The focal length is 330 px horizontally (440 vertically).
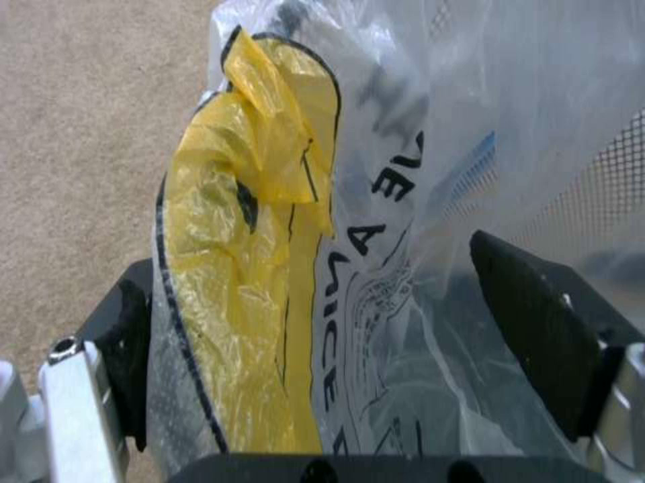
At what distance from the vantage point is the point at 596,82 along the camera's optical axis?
0.512 feet

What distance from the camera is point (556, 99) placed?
0.161m

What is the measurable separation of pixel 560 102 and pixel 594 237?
70 mm

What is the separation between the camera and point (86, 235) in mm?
352

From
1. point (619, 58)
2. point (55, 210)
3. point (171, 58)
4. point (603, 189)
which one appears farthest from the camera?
point (171, 58)

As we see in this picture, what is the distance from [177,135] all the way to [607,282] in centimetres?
42.6

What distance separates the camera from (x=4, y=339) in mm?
314

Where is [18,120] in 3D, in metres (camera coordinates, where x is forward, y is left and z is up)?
(0.410, 0.390, 0.118)

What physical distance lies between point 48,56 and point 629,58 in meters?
0.623

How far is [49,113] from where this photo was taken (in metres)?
0.414

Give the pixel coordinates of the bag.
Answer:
(376, 202)

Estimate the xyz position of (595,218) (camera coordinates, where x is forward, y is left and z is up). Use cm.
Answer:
(18.4, -15.6, 1.1)

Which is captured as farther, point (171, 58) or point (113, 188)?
point (171, 58)

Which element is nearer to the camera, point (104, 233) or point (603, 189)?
point (603, 189)

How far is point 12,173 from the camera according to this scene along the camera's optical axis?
0.382 m

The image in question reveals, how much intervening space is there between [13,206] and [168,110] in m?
0.190

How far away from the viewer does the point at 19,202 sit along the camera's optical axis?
36.8cm

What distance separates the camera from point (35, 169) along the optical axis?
1.257 feet
